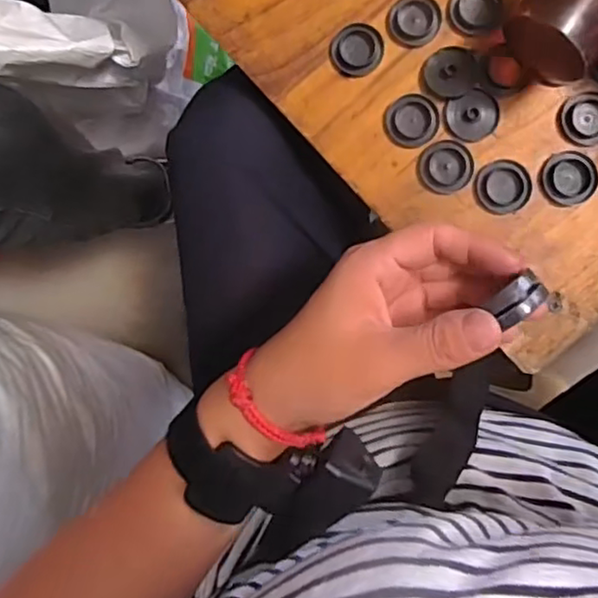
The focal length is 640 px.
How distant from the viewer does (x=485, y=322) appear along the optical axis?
261mm

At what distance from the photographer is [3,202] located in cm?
46.0

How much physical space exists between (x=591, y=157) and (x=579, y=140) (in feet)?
0.046

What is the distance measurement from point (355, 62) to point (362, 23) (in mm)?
26

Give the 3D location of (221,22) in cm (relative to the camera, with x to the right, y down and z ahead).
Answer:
(-5.1, -18.4, 40.0)

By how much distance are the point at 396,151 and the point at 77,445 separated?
50.4 cm

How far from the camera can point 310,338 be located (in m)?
0.292

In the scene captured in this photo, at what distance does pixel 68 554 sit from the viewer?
34.5cm

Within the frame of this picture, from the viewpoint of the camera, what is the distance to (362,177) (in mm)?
400

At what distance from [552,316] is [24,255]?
0.825m

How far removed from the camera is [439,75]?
0.375m

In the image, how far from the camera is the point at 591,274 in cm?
38.6

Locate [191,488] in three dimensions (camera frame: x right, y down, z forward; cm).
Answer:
(-4.7, 8.2, 32.2)

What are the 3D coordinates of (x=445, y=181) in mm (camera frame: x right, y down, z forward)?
(93, -76, 388)

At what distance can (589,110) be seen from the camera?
1.195 feet

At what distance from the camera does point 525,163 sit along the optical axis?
1.242ft
